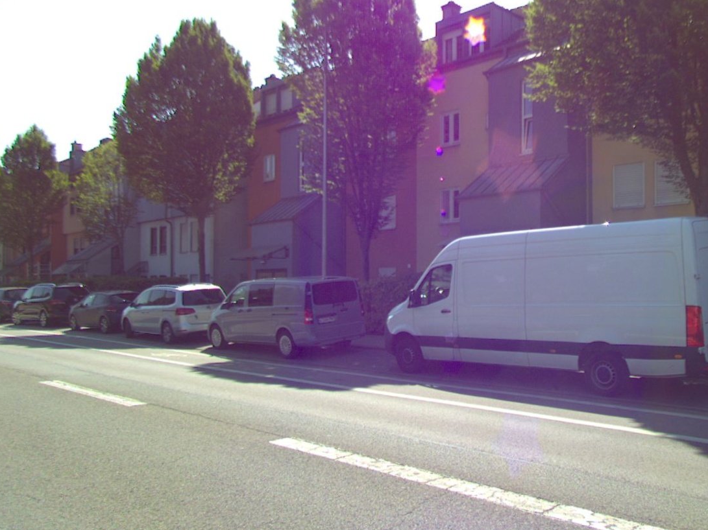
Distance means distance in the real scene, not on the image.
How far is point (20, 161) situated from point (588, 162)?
119 feet

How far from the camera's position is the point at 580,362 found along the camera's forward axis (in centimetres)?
984

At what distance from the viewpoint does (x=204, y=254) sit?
29528mm

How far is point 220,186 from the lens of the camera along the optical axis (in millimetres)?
29106

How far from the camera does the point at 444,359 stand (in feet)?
39.7

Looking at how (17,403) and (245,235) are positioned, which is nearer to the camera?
(17,403)

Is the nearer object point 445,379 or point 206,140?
point 445,379

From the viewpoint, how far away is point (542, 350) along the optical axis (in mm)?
10321

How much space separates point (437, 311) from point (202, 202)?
17.7 m

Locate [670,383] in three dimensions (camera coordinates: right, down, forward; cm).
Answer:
(519, 190, 1003)

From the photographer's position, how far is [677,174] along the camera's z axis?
16597 mm

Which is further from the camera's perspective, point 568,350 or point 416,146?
point 416,146

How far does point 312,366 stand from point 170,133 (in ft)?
50.1

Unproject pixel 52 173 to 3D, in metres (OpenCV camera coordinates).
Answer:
(-18.51, -5.55, 43.32)

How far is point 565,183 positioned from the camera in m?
17.5

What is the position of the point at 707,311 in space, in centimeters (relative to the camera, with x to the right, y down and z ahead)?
(482, 62, 828)

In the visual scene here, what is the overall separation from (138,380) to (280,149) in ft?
68.2

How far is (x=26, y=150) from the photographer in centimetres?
4210

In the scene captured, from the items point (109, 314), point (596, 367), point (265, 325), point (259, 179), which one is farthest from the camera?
point (259, 179)

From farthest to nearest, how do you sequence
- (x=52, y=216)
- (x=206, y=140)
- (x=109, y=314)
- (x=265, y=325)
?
(x=52, y=216) > (x=206, y=140) > (x=109, y=314) > (x=265, y=325)

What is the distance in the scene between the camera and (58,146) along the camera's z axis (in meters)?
43.5

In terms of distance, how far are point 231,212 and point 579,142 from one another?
65.2ft

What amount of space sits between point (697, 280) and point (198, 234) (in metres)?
29.1
